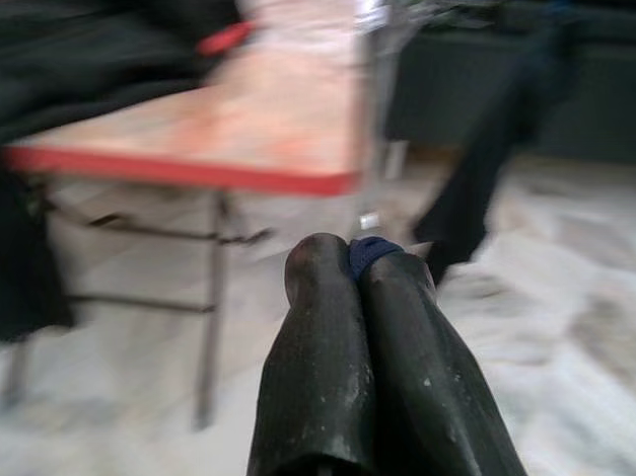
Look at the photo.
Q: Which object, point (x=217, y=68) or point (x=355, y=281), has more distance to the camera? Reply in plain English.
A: Probably point (x=217, y=68).
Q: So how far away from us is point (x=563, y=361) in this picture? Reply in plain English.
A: About 102.5cm.
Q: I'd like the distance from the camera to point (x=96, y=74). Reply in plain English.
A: 32.2cm, roughly.
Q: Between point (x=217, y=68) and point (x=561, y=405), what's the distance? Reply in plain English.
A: Looks like 101.0cm.
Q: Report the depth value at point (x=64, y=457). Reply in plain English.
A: Estimated at 81.7cm.
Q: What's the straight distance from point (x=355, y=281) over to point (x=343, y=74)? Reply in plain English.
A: Around 37.6cm.
